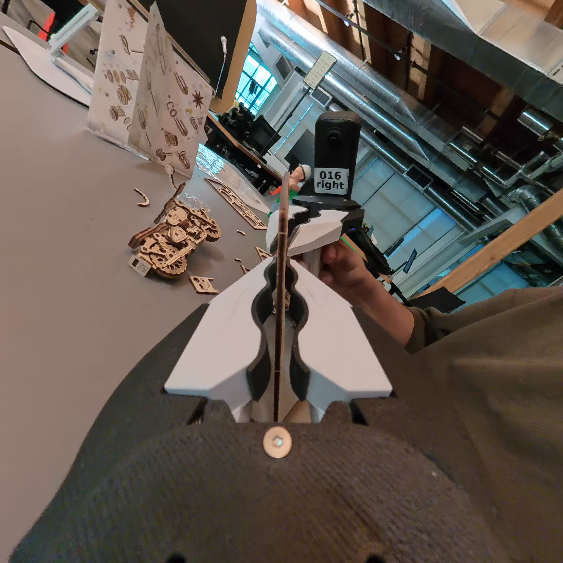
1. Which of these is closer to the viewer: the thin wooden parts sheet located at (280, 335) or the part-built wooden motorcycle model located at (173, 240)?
thin wooden parts sheet
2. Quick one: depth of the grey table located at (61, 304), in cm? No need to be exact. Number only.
14
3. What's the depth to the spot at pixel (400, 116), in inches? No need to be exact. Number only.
171
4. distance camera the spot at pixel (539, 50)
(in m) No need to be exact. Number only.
1.79
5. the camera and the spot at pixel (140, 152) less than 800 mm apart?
yes
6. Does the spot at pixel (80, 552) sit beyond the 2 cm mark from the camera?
yes
